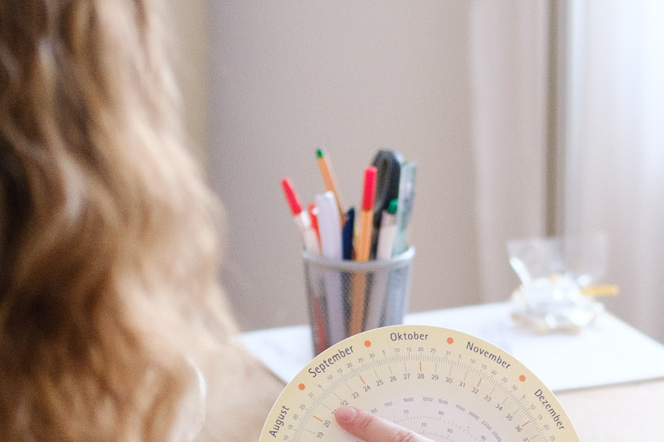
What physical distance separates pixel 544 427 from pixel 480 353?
0.07 meters

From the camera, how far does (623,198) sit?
240 cm

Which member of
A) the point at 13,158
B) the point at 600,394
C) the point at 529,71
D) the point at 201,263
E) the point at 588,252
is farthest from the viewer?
the point at 529,71

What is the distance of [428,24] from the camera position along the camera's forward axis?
8.74 feet

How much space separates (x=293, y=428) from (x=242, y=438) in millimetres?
363

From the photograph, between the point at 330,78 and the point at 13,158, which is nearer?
the point at 13,158

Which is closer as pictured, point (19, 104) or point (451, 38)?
point (19, 104)

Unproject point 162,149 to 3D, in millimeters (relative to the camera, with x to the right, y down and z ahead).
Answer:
(-79, -33, 644)

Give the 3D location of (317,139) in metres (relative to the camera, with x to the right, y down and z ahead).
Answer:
(-0.03, -0.17, 2.73)

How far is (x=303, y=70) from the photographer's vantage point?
270 centimetres

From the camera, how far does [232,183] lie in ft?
9.19

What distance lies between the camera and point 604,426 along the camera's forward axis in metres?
1.28

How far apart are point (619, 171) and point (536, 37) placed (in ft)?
0.96

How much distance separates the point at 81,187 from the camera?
1.90ft

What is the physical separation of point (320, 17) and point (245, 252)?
1.72 ft

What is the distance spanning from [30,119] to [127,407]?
0.46ft

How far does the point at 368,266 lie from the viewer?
1.35 meters

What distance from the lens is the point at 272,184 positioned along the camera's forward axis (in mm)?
2765

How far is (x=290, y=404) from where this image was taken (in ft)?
3.06

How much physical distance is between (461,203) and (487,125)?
22cm

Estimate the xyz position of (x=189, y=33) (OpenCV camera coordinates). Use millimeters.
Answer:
(-270, -358, 2633)

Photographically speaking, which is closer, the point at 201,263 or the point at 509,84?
the point at 201,263

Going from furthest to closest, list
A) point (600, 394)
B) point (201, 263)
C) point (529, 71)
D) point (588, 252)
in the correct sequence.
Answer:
1. point (529, 71)
2. point (588, 252)
3. point (600, 394)
4. point (201, 263)
